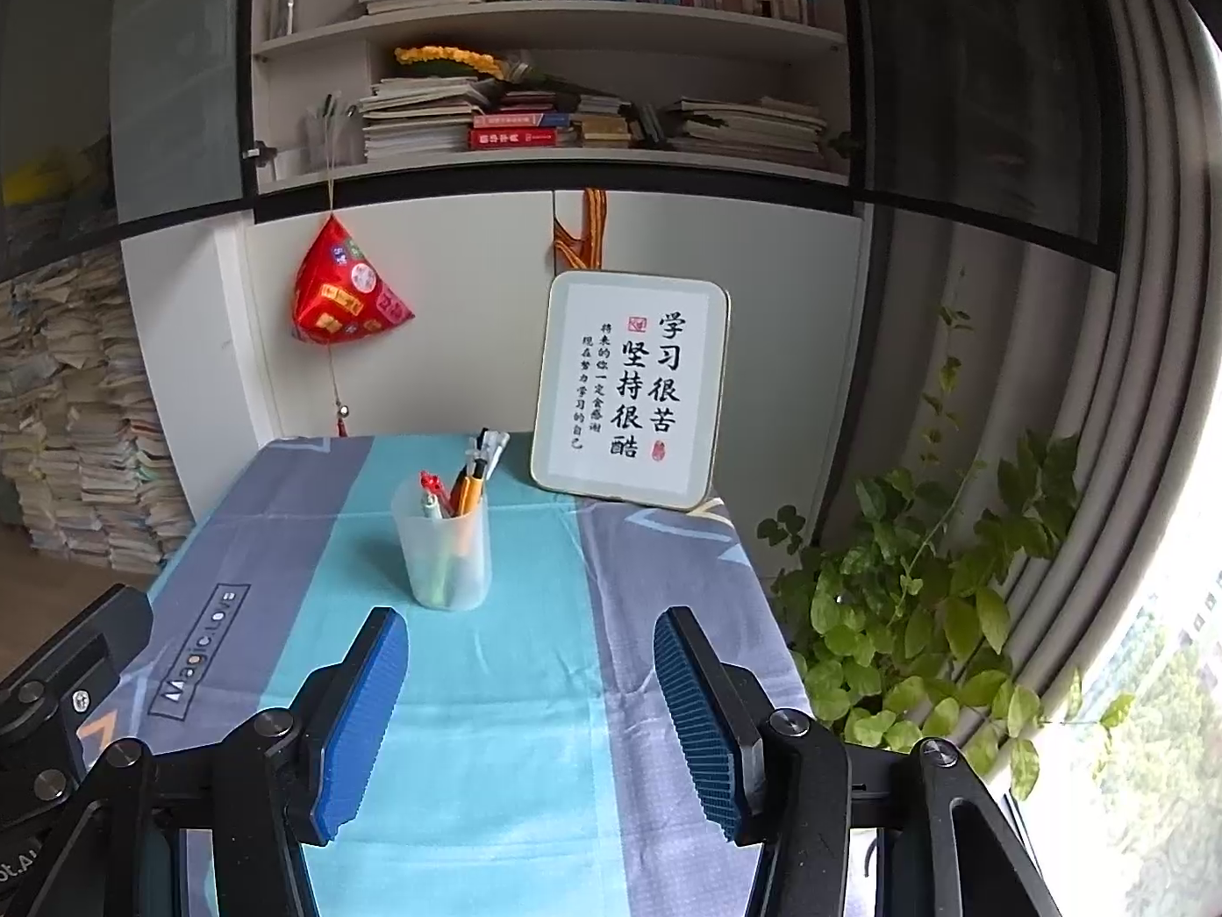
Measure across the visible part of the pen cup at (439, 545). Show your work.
Actual size ≈ 6.8 cm
Edges: (401, 548), (489, 542)
Apparent size = sqrt((489 - 401)^2 + (548 - 542)^2) = 88 px
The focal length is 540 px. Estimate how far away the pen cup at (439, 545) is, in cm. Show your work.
Depth = focal length * actual size / apparent size = 540 * 6.8 / 88 = 41.7 cm
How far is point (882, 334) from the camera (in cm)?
80.5
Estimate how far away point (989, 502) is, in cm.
52.1
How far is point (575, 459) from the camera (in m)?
0.570
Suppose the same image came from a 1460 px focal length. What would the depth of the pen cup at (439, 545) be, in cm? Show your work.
Depth = focal length * actual size / apparent size = 1460 * 6.8 / 88 = 112.8 cm
